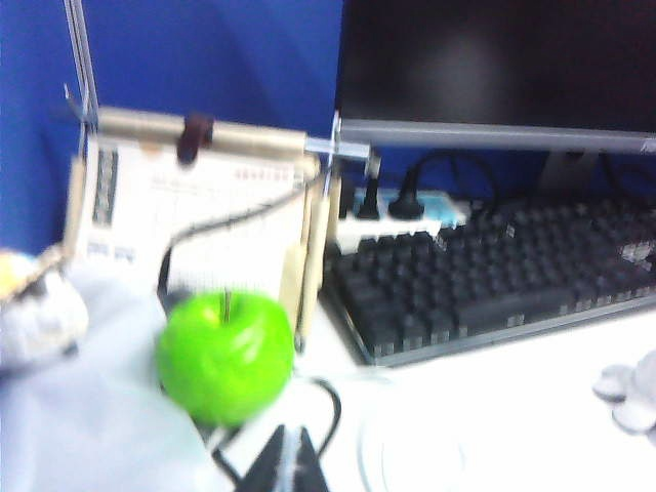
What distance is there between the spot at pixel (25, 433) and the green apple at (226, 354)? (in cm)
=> Around 9.9 centimetres, point to point.
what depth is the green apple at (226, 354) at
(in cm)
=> Approximately 25.0 centimetres.
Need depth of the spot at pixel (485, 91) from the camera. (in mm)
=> Roughly 395 millimetres.
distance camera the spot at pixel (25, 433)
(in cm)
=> I'd say 22.3 centimetres.
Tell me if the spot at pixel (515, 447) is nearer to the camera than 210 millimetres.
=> No
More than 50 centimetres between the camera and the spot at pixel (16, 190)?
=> No
